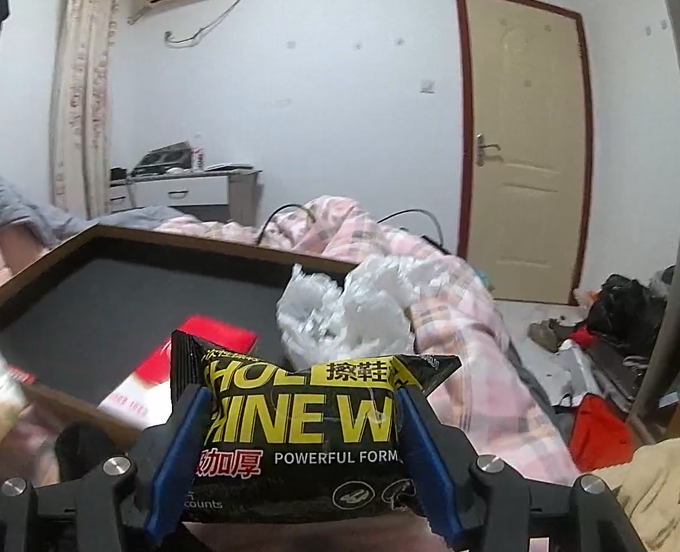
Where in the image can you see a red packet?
(218, 331)

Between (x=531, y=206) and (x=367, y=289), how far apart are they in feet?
6.68

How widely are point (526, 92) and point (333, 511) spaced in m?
2.22

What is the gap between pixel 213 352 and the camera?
0.12 m

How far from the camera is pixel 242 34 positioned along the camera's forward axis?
1784 mm

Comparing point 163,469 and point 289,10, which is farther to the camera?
point 289,10

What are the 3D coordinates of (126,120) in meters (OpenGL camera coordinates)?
(-1.331, 1.034, -1.962)

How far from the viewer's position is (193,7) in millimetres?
1735

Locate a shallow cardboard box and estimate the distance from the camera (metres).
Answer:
(109, 302), 0.241 metres

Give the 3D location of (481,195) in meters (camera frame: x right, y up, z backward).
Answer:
(0.774, 0.444, -1.910)

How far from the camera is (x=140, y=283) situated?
0.27m

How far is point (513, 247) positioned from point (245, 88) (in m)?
1.74

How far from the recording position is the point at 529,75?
167.7cm

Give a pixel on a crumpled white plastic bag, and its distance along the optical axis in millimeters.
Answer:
(343, 310), 206 millimeters

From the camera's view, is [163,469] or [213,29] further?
[213,29]

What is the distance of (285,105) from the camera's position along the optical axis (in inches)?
74.42

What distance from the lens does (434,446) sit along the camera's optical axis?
0.08m

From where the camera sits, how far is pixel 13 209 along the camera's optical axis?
502 mm

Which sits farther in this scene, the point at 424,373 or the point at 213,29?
the point at 213,29

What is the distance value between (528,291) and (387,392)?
7.254 ft

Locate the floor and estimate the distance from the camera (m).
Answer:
(528,336), 1.575 m
